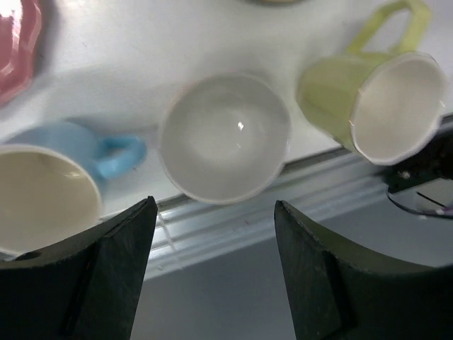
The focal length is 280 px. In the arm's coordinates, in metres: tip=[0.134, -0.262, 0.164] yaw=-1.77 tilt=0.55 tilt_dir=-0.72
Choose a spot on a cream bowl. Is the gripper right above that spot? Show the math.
Cream bowl: at (225, 138)
Spot straight below the gripper: (179, 134)
Offset right in the image ≈ 0.050 m
Offset up in the image ≈ -0.011 m
Image right, in the arm's axes = (cos(yaw), sin(yaw)) = (cos(-1.77), sin(-1.77)) = (-0.198, -0.980)
Image up, in the arm's axes = (-sin(yaw), cos(yaw)) = (0.980, -0.198)
Move = offset right × image right + offset up × image up = 0.050 × (-0.198, -0.980) + (-0.011) × (0.980, -0.198) = (-0.021, -0.047) m
Goal = tip + move = (0.134, -0.262) + (-0.021, -0.047) = (0.113, -0.309) m
Distance to move = √((-0.021)² + (-0.047)²) = 0.051 m
Lined up (within 0.02 m)? 0.051 ≥ 0.02, so no
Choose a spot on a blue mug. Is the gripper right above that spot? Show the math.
Blue mug: at (42, 195)
Spot straight below the gripper: (179, 134)
Offset right in the image ≈ -0.118 m
Offset up in the image ≈ -0.031 m
Image right, in the arm's axes = (cos(yaw), sin(yaw)) = (cos(-1.77), sin(-1.77)) = (-0.198, -0.980)
Image up, in the arm's axes = (-sin(yaw), cos(yaw)) = (0.980, -0.198)
Move = offset right × image right + offset up × image up = -0.118 × (-0.198, -0.980) + (-0.031) × (0.980, -0.198) = (-0.007, 0.122) m
Goal = tip + move = (0.134, -0.262) + (-0.007, 0.122) = (0.127, -0.140) m
Distance to move = √((-0.007)² + 0.122²) = 0.122 m
Lined up (within 0.02 m)? 0.122 ≥ 0.02, so no
